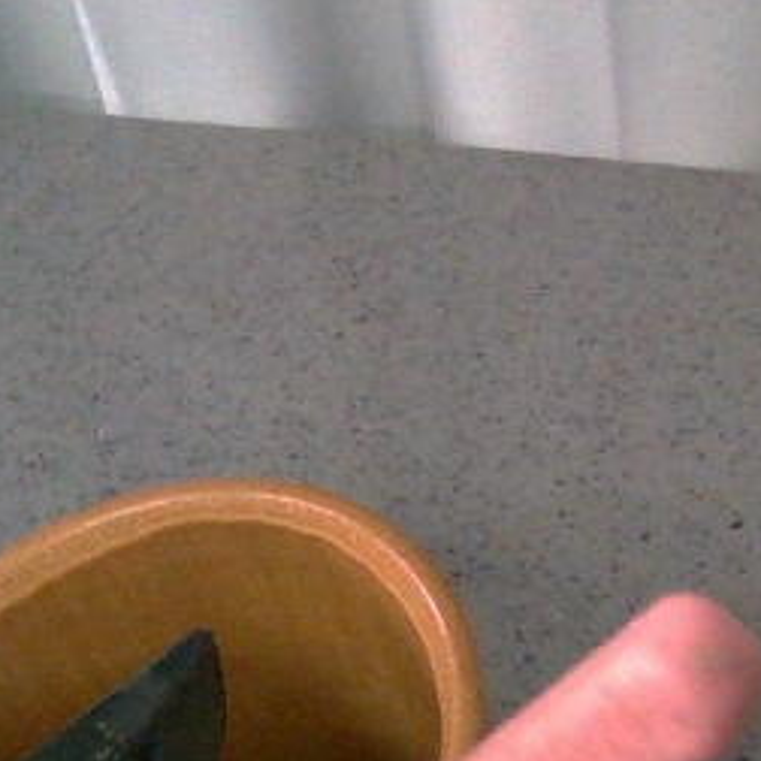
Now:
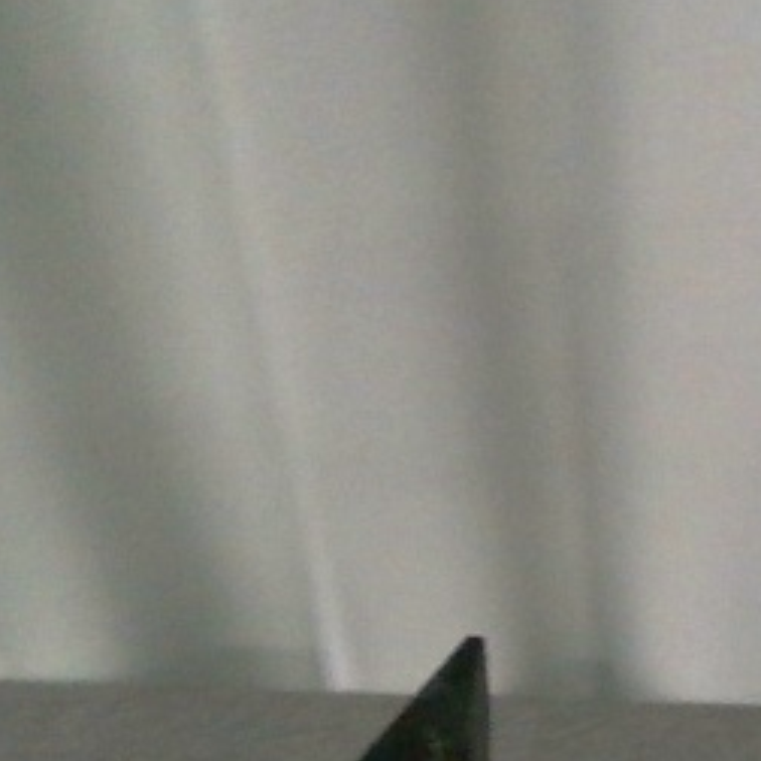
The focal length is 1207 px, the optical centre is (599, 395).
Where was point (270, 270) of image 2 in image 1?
out of view
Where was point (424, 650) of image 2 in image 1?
[195, 63]
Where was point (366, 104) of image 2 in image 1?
out of view
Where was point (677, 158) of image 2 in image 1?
out of view
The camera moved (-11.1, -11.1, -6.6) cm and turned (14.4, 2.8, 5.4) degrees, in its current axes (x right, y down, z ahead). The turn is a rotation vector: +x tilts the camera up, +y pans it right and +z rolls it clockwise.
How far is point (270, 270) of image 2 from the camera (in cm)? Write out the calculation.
Same point in image 1: out of view, so can't triangulate
Depth: about 43.9 cm
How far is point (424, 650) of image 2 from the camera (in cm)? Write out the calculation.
Same point in image 1: (195, 63)
Lens distortion: small
With the camera's turn undone = (195, 63) rotated by (-14.4, -2.8, -5.4) degrees = (127, 412)
Disparity in x = 127 - 424 = -297 px
Pixels from centre = 127 - 599 = -472 px
Depth = (focal length * move right - pixels from centre * move ahead) / disparity = (1207 * (-11.1) - (-472) * (-6.6)) / (-297) = (-13397.7 - 3115.2) / (-297) = -16512.9 / (-297) = 55.6 cm
